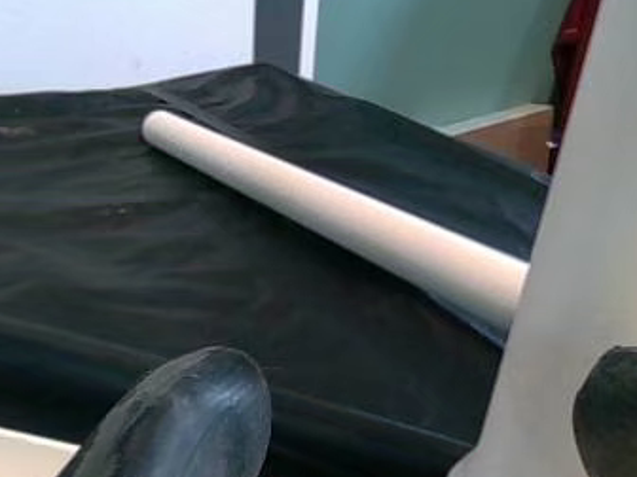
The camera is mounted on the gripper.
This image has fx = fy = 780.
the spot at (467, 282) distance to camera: 0.380 meters
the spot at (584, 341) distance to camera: 0.164 meters
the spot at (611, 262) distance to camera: 0.155 meters
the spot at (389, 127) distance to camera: 0.622 meters
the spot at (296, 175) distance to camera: 0.460 meters
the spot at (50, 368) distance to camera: 0.288 meters
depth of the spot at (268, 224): 0.458 meters
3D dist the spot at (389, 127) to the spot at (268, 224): 0.202 meters
